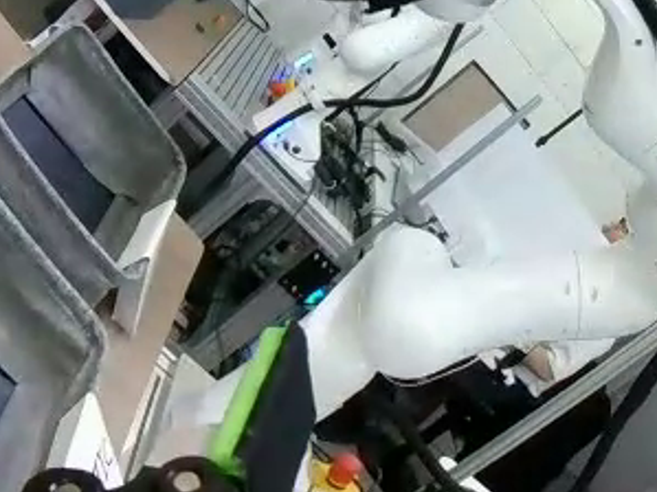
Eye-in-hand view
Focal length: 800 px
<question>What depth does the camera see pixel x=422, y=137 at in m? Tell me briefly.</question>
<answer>Looking through the camera, pixel x=422, y=137 is about 2.65 m away.</answer>
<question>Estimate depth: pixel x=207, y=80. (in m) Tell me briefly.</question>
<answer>The camera depth at pixel x=207, y=80 is 1.97 m.</answer>
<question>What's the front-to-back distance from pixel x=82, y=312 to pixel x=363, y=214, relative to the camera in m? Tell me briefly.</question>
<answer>The range offset of pixel x=363, y=214 beyond pixel x=82, y=312 is 1.55 m.</answer>
